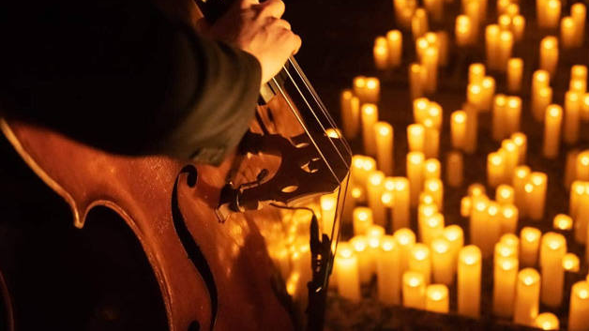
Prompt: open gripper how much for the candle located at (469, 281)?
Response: A gripper closing on the candle located at (469, 281) needs an opening of about 5 centimetres.

